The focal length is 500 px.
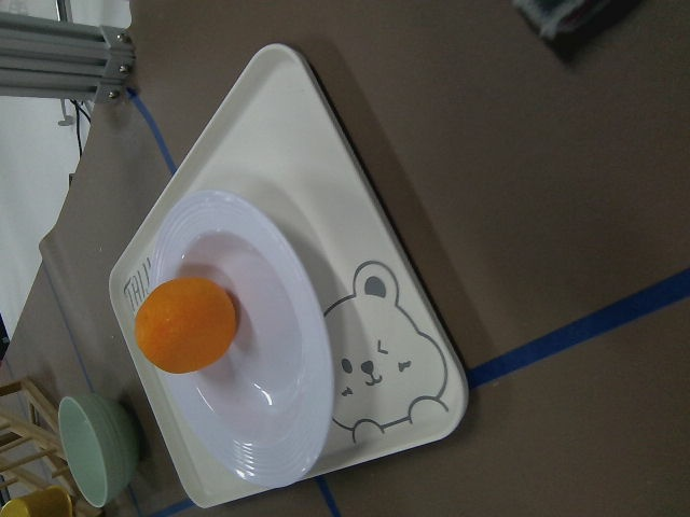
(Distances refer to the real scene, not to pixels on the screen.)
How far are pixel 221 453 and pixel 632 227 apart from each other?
14.54 inches

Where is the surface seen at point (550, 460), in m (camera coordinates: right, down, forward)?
(0.104, 0.103, 0.252)

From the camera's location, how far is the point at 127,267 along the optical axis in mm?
528

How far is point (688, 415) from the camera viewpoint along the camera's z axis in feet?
0.678

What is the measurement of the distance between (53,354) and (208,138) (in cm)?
58.0

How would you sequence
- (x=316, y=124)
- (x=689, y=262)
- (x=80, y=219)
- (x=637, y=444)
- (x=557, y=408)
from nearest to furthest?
(x=689, y=262), (x=637, y=444), (x=557, y=408), (x=316, y=124), (x=80, y=219)

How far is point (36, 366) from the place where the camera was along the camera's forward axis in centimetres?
84.9

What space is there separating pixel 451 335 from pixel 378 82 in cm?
14.9

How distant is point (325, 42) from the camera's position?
0.994 ft

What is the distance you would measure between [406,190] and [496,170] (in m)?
0.055

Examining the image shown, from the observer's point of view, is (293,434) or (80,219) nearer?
(293,434)

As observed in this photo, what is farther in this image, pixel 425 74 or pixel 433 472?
pixel 433 472

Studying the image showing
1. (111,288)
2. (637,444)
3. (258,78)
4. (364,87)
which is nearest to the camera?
(637,444)

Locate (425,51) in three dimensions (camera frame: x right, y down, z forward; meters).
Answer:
(0.042, -0.107, 0.259)

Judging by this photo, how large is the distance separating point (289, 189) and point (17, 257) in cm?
109.2

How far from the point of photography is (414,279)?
0.916 ft

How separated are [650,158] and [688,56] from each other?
3.9 cm

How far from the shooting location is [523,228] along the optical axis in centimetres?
24.0

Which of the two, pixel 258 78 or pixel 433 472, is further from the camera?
pixel 258 78

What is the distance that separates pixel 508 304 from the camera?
0.252 metres

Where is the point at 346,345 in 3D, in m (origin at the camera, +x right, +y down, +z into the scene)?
(0.001, 0.059, 0.332)

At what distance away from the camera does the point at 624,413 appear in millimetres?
224

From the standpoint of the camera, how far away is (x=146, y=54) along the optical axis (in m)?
0.440
